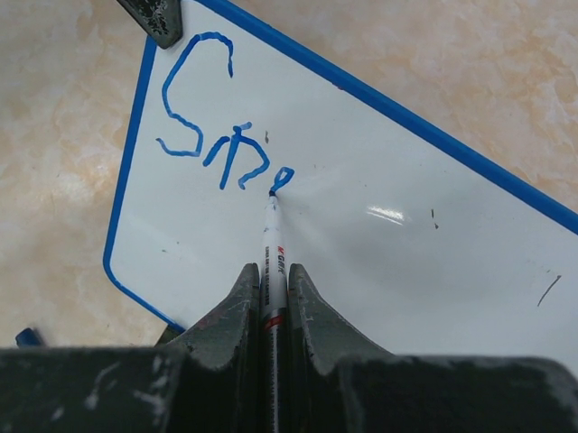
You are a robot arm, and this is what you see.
* **Euclidean distance point (458, 280) to point (375, 133) (inches):** 3
* **point (407, 133) distance from lens (inches):** 6
* **point (560, 225) depth value (inches):** 6
* **greater camera distance (point (375, 133), point (20, 140)):** point (20, 140)
* **camera-to-point (484, 67) distance (inches):** 14
